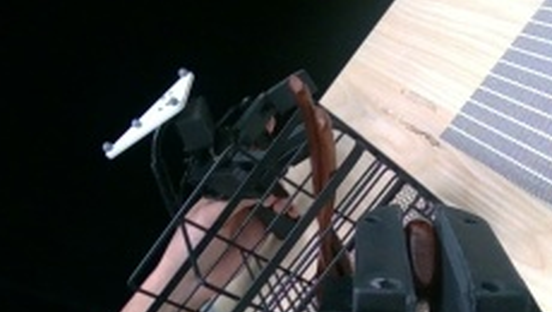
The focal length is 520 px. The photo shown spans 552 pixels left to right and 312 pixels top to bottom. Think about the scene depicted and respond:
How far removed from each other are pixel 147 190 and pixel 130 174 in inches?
2.35

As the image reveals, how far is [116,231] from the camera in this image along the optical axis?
4.300 ft

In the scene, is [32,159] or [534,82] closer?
[534,82]

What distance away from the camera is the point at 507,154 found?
343mm

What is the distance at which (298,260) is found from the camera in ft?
1.535

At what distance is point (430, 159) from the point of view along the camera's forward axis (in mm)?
401

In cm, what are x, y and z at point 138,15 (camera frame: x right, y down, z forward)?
(-26.1, -27.1, 110.8)

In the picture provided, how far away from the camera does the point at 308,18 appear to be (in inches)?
47.82

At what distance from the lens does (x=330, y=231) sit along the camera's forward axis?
30.3cm

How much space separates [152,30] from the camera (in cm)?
112.8

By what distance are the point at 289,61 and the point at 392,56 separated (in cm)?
72.8

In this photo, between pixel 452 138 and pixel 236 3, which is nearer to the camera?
pixel 452 138

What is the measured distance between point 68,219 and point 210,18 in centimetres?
55.5

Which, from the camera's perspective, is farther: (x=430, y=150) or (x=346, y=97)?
(x=346, y=97)

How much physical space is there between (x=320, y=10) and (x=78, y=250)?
793mm

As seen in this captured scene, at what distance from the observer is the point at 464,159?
0.373 m

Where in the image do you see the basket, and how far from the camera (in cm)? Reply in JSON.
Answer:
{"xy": [253, 246], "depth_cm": 46.6}

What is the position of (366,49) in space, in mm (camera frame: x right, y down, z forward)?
(98, -115, 568)
